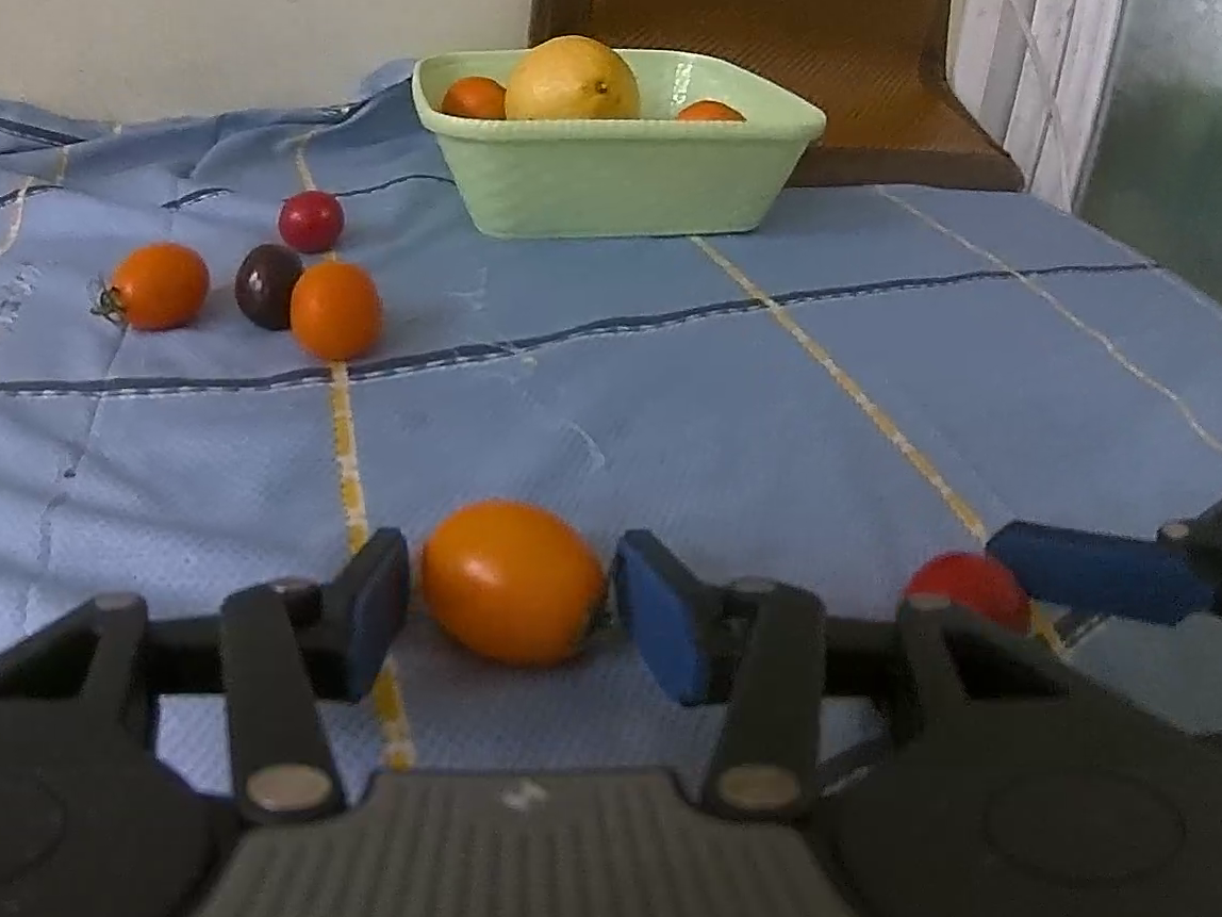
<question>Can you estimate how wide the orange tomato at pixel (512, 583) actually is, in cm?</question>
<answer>3.4 centimetres</answer>
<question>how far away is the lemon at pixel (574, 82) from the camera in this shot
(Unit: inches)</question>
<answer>13.7 inches</answer>
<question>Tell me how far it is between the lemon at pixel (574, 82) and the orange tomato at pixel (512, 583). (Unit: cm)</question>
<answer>27.1 centimetres</answer>
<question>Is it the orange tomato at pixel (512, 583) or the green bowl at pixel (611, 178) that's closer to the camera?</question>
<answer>The orange tomato</answer>
